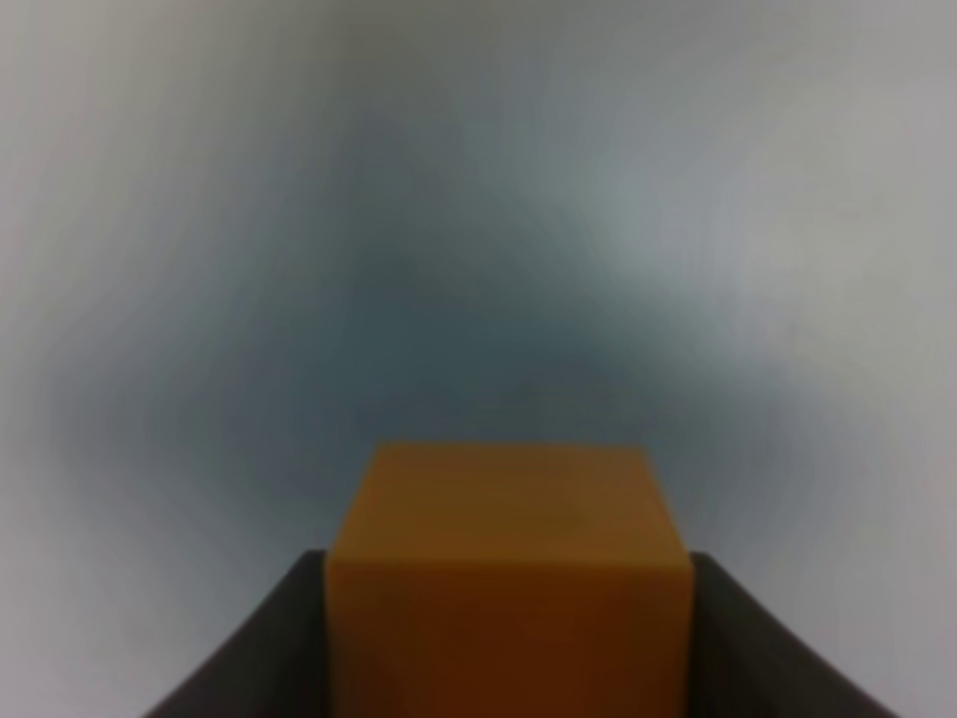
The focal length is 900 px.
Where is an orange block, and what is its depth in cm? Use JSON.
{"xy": [510, 582], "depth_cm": 10.0}
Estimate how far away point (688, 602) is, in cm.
10.4
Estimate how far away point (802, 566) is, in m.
0.183
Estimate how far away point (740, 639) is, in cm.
9.6
